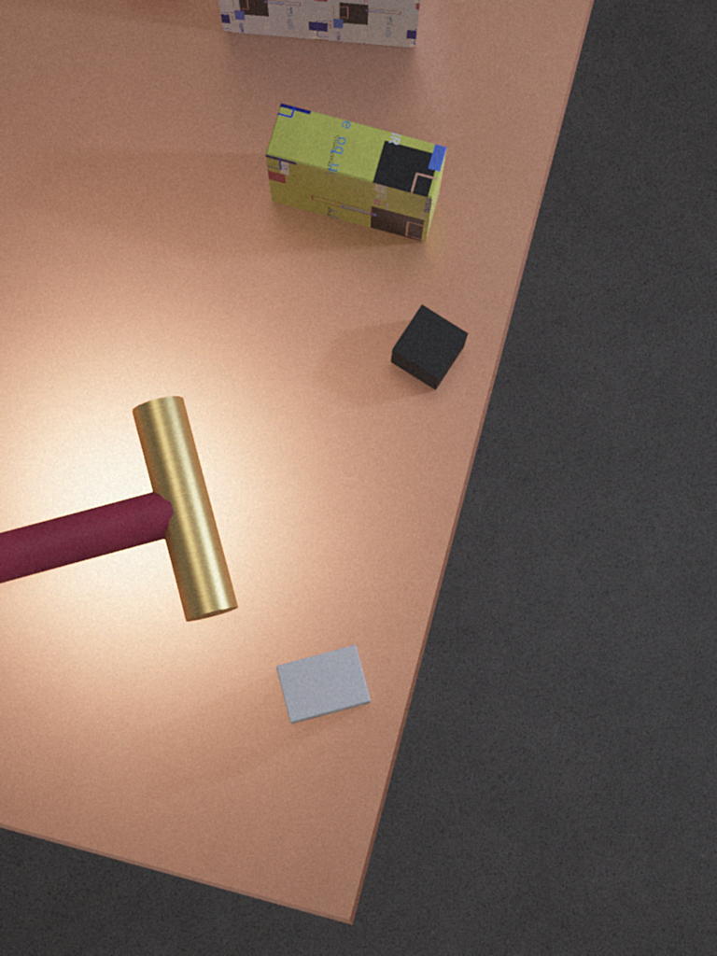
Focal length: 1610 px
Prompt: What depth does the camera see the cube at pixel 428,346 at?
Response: Approx. 80.7 centimeters

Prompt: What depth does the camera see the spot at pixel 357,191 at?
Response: Approx. 79.6 centimeters

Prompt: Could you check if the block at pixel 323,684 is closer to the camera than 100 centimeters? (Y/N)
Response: Y

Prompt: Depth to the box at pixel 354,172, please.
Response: Approx. 77.7 centimeters

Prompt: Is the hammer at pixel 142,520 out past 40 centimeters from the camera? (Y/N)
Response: Y

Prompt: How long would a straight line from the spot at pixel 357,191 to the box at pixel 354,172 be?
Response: Approx. 2.0 centimeters

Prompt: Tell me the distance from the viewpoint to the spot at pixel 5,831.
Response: Approx. 166.1 centimeters

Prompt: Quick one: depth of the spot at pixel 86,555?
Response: Approx. 79.7 centimeters

